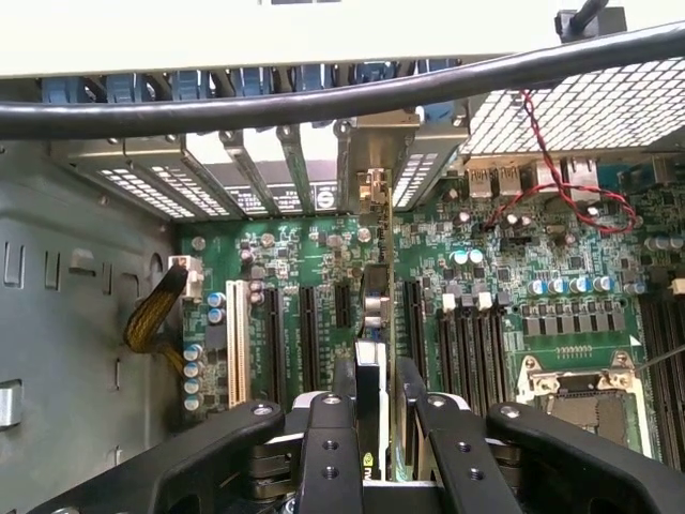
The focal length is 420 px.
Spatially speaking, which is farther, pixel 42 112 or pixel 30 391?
pixel 30 391

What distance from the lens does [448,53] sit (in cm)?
10.9

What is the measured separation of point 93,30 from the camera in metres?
0.107

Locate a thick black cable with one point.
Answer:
(321, 102)

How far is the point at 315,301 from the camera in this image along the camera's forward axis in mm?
246

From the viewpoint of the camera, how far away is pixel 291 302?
251mm

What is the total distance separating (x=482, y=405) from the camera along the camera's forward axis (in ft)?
0.788

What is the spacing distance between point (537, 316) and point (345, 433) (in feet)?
0.637

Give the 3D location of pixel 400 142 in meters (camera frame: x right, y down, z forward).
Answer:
(0.022, -0.044, 0.155)

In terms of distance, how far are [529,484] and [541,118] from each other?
150mm

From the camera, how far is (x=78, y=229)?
0.165 metres

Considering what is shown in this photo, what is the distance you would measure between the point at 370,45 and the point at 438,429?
96 millimetres

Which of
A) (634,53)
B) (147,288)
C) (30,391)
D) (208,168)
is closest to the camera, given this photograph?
(634,53)

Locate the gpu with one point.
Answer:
(376, 308)

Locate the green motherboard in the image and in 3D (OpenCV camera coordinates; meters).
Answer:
(310, 252), at (-0.019, -0.006, 0.255)

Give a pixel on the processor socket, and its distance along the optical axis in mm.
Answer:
(578,390), 244 mm

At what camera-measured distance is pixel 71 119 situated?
10.3 centimetres

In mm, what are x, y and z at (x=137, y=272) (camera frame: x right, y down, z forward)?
(-105, 5, 215)

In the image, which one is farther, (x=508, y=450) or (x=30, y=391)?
(x=30, y=391)

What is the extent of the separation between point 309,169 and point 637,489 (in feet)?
0.492

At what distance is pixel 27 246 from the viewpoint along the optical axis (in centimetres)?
13.7
